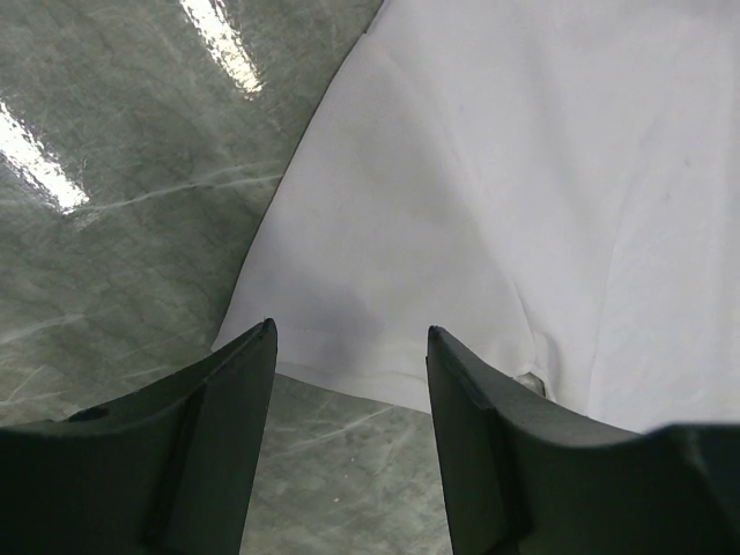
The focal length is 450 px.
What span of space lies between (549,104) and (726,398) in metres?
0.332

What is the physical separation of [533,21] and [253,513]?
0.263m

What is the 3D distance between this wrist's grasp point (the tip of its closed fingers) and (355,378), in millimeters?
76

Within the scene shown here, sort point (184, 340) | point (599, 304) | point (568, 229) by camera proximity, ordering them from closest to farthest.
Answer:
point (184, 340) < point (568, 229) < point (599, 304)

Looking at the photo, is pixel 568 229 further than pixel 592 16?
Yes

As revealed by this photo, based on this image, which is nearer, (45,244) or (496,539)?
(496,539)

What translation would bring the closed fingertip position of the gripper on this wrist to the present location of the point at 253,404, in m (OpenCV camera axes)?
(-0.026, 0.016, -0.025)

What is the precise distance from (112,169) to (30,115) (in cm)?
2.6

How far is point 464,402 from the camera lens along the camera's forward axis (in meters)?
0.095

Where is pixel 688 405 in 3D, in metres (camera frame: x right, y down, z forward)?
(0.256, 0.100, 0.358)

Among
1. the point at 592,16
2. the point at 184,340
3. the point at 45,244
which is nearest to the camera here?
the point at 45,244

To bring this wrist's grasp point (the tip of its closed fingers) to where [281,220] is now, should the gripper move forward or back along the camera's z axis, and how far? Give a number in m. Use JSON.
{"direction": "forward", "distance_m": 0.028}

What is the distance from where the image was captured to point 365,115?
176 mm

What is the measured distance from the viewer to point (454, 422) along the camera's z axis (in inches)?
4.14

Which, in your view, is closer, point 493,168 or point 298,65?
point 298,65

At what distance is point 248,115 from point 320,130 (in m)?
0.027

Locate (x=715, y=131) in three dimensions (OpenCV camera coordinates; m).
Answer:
(0.202, -0.087, 0.260)

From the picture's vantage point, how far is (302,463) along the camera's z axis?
0.737ft

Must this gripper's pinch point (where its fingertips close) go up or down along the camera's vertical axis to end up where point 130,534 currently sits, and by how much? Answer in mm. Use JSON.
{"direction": "down", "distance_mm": 20}

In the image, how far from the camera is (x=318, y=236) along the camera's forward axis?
18.6 cm

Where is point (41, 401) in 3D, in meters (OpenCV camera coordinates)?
(-0.122, 0.045, 0.167)

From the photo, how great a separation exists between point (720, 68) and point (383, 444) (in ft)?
0.902

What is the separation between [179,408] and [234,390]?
2.7 centimetres

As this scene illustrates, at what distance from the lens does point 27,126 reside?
137mm

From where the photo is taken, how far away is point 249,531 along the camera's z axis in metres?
0.227

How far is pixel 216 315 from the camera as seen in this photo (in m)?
0.182

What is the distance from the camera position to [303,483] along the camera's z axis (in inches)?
9.05
